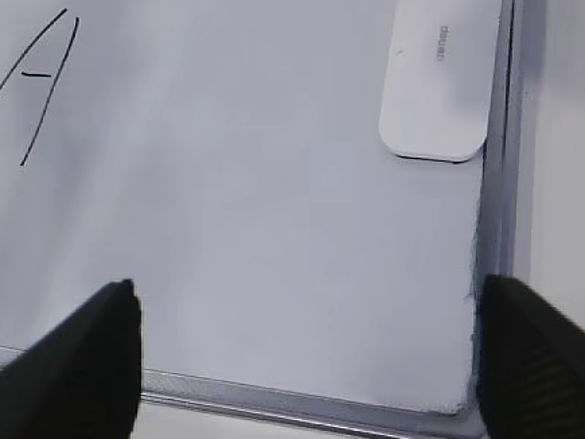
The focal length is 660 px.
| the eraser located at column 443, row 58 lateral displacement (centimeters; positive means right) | +8.5 |
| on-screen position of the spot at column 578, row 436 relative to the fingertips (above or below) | below |
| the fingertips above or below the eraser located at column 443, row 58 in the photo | below |
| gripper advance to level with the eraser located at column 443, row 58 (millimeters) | 279 |
